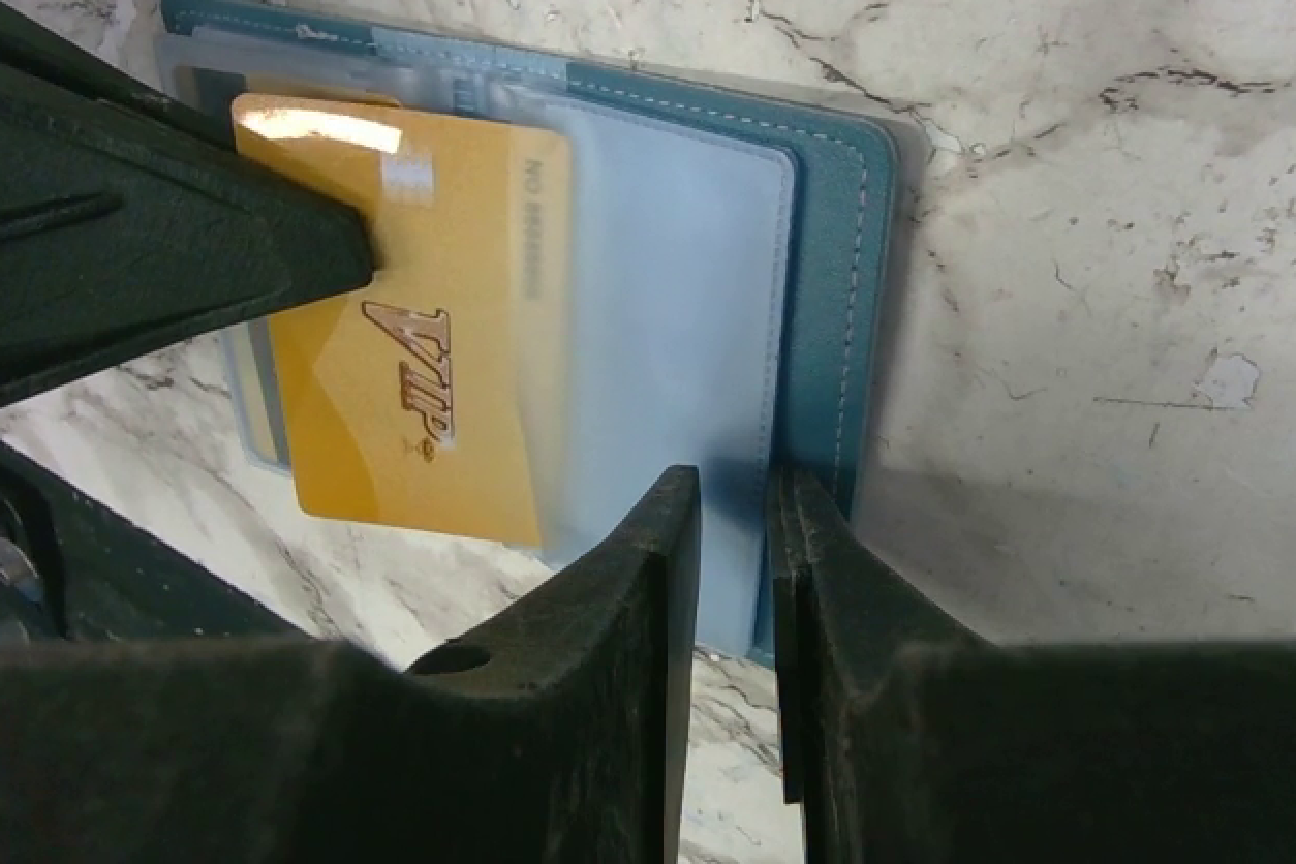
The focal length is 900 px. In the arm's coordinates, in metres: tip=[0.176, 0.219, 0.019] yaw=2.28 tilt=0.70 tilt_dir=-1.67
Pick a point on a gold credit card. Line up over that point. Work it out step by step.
Gold credit card: pixel (420, 358)
Spot straight below the gripper: (744, 477)
Error right in the picture ~ -0.063 m
Error up in the picture ~ 0.014 m
Picture right, in the arm's axes = (cos(yaw), sin(yaw)) = (cos(2.28), sin(2.28)) = (-0.651, 0.759)
Picture up, in the arm's axes = (-sin(yaw), cos(yaw)) = (-0.759, -0.651)
Move = error right * picture right + error up * picture up = -0.063 * (-0.651, 0.759) + 0.014 * (-0.759, -0.651) = (0.030, -0.057) m
Target = tip + move = (0.176, 0.219) + (0.030, -0.057) = (0.206, 0.162) m
Length of the move = sqrt(0.030**2 + (-0.057)**2) = 0.064 m
Lined up before moving (within 0.02 m)? 0.064 >= 0.02, so no
